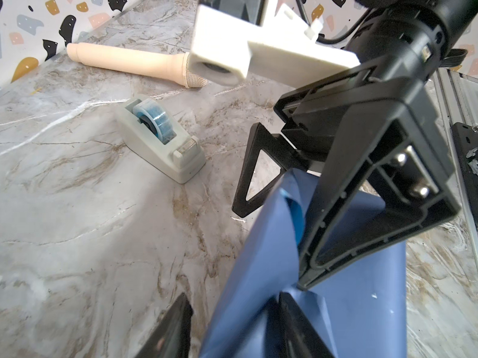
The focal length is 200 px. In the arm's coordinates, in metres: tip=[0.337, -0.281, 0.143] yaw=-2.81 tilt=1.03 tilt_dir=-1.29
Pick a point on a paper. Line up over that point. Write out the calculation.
Paper: pixel (358, 314)
Where the gripper would land: (223, 320)
Error right in the image ≈ 0.059 m
Error up in the image ≈ -0.002 m
Image right, in the arm's axes = (cos(yaw), sin(yaw)) = (cos(-2.81), sin(-2.81)) = (-0.946, -0.326)
Image up, in the arm's axes = (-sin(yaw), cos(yaw)) = (0.326, -0.946)
Move = error right × image right + error up × image up = 0.059 × (-0.946, -0.326) + (-0.002) × (0.326, -0.946) = (-0.056, -0.017) m
New position = tip + move = (0.337, -0.281) + (-0.056, -0.017) = (0.281, -0.298) m
Length of the move = √((-0.056)² + (-0.017)²) = 0.059 m
Lined up before moving (within 0.02 m)? 0.059 ≥ 0.02, so no
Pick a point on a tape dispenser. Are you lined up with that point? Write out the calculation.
Tape dispenser: pixel (163, 141)
Where the gripper would land: (223, 320)
Error right in the image ≈ -0.082 m
Error up in the image ≈ 0.179 m
Image right, in the arm's axes = (cos(yaw), sin(yaw)) = (cos(-2.81), sin(-2.81)) = (-0.946, -0.326)
Image up, in the arm's axes = (-sin(yaw), cos(yaw)) = (0.326, -0.946)
Move = error right × image right + error up × image up = -0.082 × (-0.946, -0.326) + 0.179 × (0.326, -0.946) = (0.136, -0.143) m
New position = tip + move = (0.337, -0.281) + (0.136, -0.143) = (0.473, -0.424) m
Length of the move = √(0.136² + (-0.143)²) = 0.197 m
Lined up (within 0.02 m)? 0.197 ≥ 0.02, so no
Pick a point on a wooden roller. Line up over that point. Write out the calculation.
Wooden roller: pixel (128, 61)
Where the gripper would land: (223, 320)
Error right in the image ≈ -0.167 m
Error up in the image ≈ 0.345 m
Image right, in the arm's axes = (cos(yaw), sin(yaw)) = (cos(-2.81), sin(-2.81)) = (-0.946, -0.326)
Image up, in the arm's axes = (-sin(yaw), cos(yaw)) = (0.326, -0.946)
Move = error right × image right + error up × image up = -0.167 × (-0.946, -0.326) + 0.345 × (0.326, -0.946) = (0.270, -0.272) m
New position = tip + move = (0.337, -0.281) + (0.270, -0.272) = (0.607, -0.553) m
Length of the move = √(0.270² + (-0.272)²) = 0.383 m
Lined up before moving (within 0.02 m)? 0.383 ≥ 0.02, so no
